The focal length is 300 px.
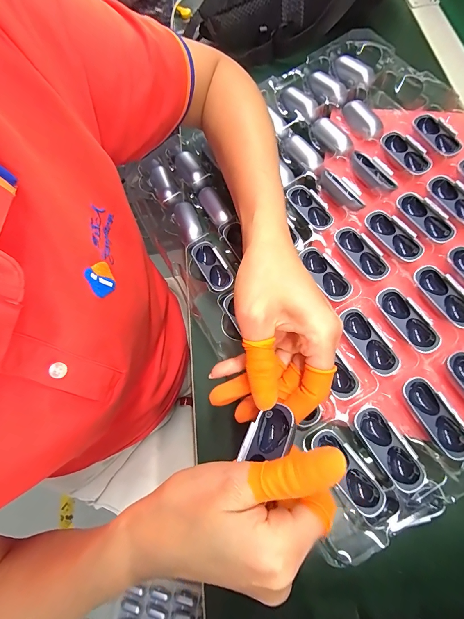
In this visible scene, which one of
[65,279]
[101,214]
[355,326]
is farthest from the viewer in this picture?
[355,326]

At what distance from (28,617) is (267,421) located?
0.230 meters

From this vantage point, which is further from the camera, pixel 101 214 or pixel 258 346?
pixel 101 214

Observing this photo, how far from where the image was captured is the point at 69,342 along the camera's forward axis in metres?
0.222

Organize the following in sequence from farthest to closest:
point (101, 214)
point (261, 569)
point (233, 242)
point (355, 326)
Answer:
1. point (233, 242)
2. point (355, 326)
3. point (101, 214)
4. point (261, 569)

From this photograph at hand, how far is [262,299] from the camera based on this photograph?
18.0 centimetres

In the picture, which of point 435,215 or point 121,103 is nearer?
point 121,103

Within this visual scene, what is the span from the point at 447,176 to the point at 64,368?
0.379 m

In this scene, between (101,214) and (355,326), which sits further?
(355,326)

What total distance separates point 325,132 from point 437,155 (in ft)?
0.374

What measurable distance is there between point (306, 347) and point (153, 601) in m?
0.994

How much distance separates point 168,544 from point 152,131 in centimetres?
28.1

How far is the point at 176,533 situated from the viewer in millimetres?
151

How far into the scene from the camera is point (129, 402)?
33.1cm

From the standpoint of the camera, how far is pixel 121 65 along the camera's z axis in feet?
0.697

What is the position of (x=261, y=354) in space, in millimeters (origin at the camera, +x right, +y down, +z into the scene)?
(17, 26, 177)

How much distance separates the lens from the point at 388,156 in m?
0.313

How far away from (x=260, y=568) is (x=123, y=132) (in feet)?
0.949

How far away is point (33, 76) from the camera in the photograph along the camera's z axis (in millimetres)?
171

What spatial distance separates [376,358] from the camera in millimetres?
249

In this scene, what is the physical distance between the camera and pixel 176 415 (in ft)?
1.599

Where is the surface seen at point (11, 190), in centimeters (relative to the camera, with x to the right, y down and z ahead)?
(-11.9, -6.4, 16.3)

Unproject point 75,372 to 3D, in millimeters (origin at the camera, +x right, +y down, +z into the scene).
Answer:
(-118, 48, 228)
